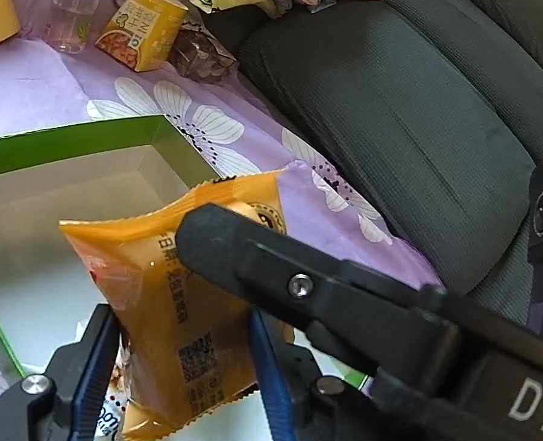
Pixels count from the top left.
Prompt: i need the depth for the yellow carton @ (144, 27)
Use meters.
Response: I'd say 0.443 meters.

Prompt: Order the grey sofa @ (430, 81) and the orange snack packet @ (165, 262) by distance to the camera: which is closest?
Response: The orange snack packet is closest.

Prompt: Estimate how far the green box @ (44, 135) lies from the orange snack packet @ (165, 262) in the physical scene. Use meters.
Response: About 0.184 meters.

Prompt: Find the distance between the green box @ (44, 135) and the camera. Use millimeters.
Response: Roughly 215 millimeters from the viewpoint.

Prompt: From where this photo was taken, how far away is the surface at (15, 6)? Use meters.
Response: Looks like 0.342 meters.

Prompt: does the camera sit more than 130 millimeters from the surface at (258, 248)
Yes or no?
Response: no

